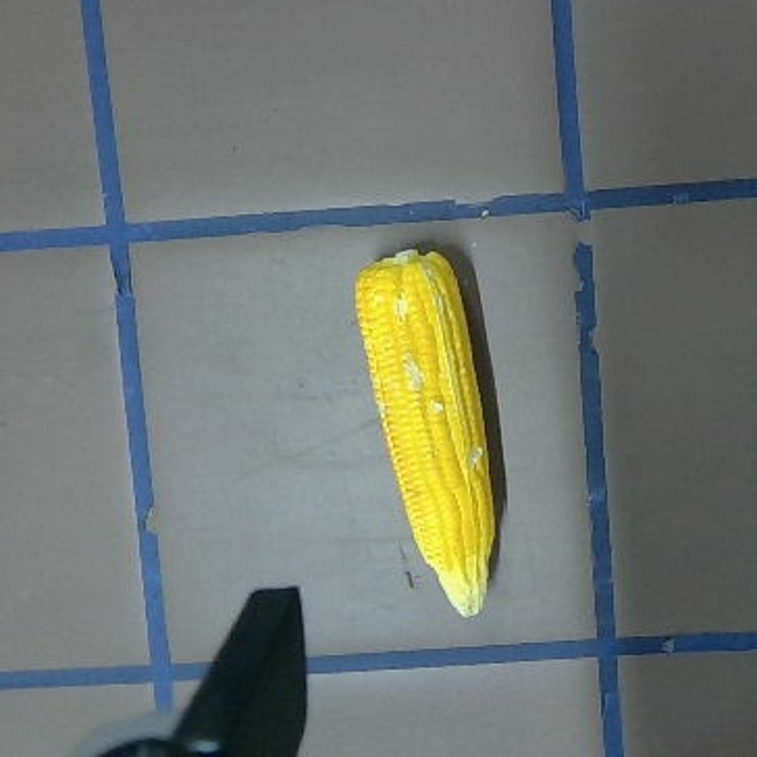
> How much left-right adjustment before the fingers are lined up with the corn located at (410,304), in centimetres? Format: JSON Use signs: + is right.
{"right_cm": -6}
> Approach-axis distance from fingertips to the corn, please. In centimetres, please. Format: JSON
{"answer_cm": 30}
